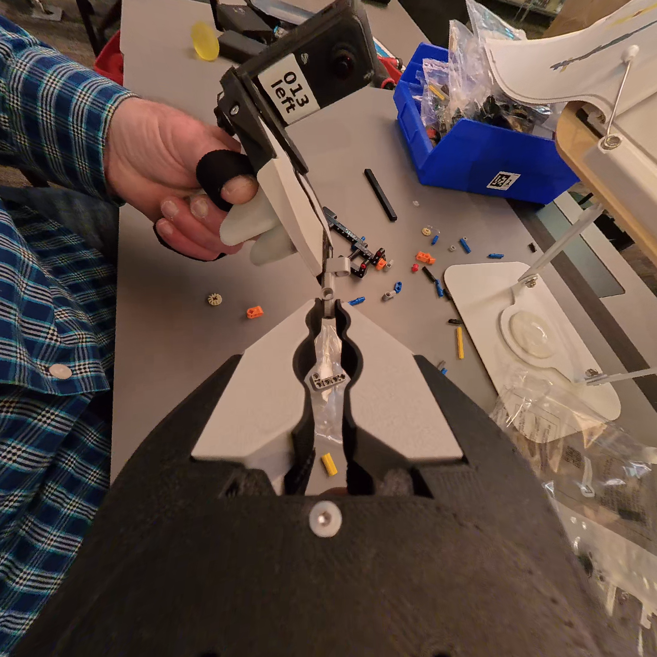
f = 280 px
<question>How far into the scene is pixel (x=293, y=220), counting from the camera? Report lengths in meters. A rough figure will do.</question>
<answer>0.14 meters.</answer>
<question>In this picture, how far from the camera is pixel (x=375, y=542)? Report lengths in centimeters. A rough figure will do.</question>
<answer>Close to 5 centimeters.</answer>
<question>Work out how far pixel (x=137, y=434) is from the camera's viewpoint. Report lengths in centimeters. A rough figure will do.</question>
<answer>21 centimeters, roughly.</answer>
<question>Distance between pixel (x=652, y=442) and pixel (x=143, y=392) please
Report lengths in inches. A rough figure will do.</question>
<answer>Close to 21 inches.</answer>
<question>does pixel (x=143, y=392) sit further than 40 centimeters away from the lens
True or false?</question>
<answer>false</answer>
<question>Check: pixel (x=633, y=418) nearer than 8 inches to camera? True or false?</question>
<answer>false</answer>
